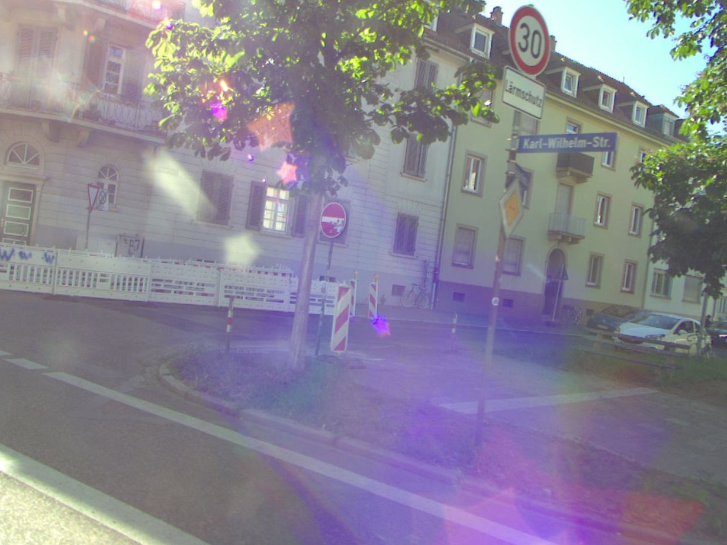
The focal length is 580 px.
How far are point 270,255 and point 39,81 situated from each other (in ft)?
30.4

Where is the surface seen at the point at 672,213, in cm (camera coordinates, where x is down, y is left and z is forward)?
(-98, -519, 1044)

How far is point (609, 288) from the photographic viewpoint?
35107 millimetres

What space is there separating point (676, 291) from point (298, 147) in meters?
38.9

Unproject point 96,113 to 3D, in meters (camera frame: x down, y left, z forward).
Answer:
(-4.53, 7.93, 16.54)

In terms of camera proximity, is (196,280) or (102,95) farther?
(102,95)

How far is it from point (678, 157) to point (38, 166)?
756 inches

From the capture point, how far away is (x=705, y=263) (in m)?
10.3

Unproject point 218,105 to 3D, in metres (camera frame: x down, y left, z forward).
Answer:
(-1.63, 1.47, 5.75)

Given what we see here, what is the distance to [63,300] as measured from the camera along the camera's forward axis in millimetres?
12472

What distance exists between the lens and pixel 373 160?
22.9ft

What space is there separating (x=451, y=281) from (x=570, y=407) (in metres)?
19.2

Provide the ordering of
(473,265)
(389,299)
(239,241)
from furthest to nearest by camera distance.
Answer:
(473,265) > (389,299) > (239,241)

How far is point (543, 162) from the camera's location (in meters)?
30.6

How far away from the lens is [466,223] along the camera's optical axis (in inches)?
1093

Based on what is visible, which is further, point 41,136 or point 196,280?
point 41,136

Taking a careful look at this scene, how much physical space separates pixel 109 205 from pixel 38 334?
8.33 m

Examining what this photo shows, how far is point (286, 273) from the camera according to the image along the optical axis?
1871 cm

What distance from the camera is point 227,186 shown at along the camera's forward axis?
65.7 ft

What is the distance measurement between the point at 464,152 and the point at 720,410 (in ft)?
62.0

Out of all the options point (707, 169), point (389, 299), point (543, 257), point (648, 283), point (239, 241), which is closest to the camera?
point (707, 169)

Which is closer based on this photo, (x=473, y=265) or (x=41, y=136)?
(x=41, y=136)

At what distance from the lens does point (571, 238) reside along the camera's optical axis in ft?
104
